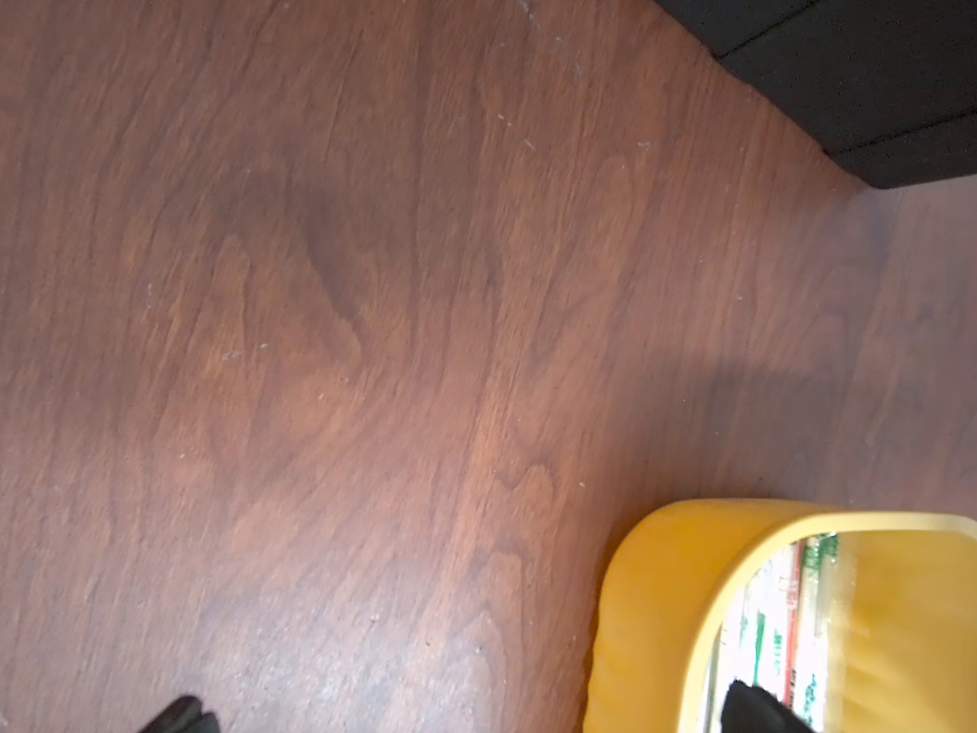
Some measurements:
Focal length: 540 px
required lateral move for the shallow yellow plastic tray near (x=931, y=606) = right
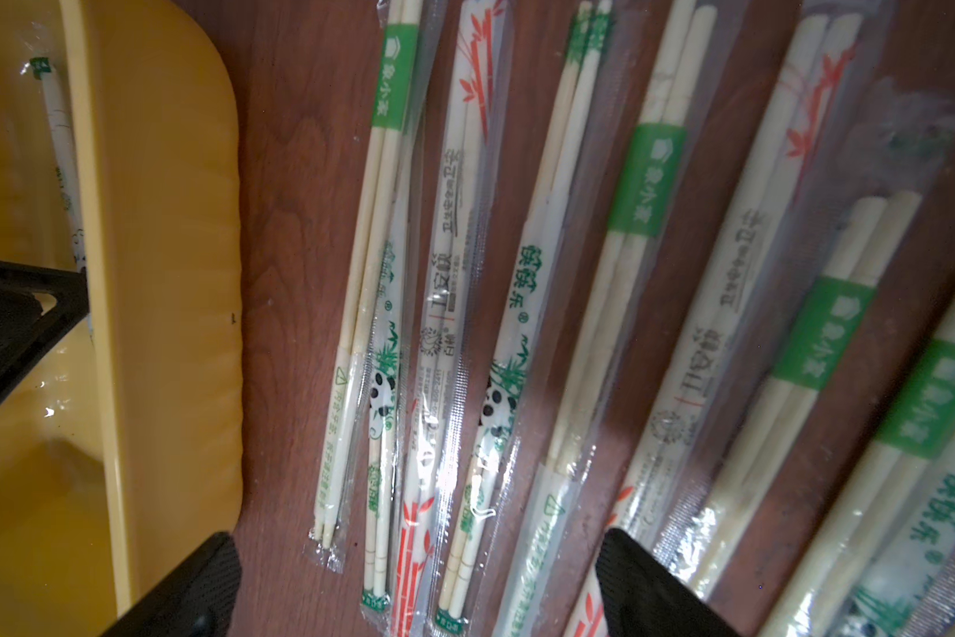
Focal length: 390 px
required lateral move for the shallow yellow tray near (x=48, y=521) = left
